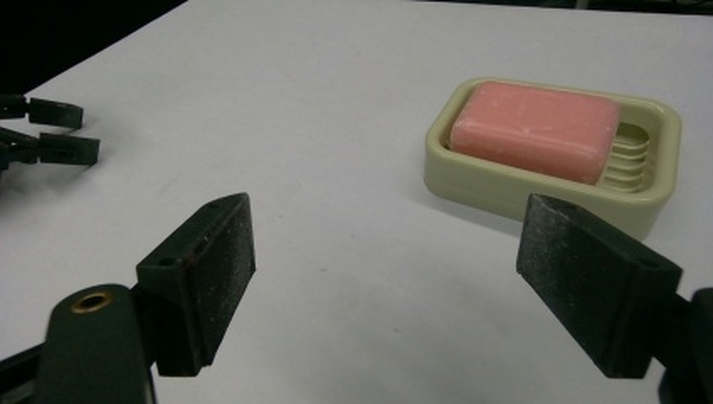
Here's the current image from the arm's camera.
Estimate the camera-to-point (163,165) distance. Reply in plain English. The camera is 30.4 cm from point (163,165).
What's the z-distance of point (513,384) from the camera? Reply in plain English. Its depth is about 15.4 cm.
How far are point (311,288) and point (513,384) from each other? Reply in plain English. Looks like 10.7 cm.
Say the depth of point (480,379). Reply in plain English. Depth: 15.8 cm.
